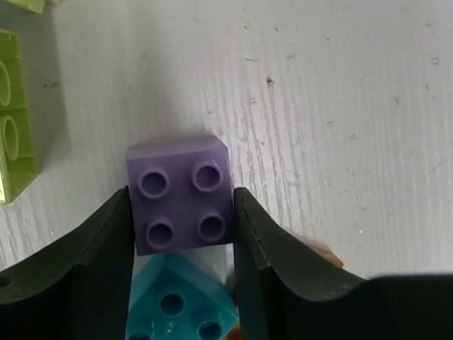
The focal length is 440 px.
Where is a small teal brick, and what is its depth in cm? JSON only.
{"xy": [182, 312], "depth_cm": 13.9}
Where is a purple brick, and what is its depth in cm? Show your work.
Position in the image: (180, 180)
Edges: (175, 141), (188, 249)
Apparent span = √((188 − 175)² + (249 − 141)²) = 109 px
Real span ≈ 3.4 cm
Depth = focal length × real span ÷ apparent span = 440 × 3.4 ÷ 109 = 13.7 cm
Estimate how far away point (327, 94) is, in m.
0.155
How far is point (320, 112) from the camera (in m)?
0.156
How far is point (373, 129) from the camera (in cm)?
16.0
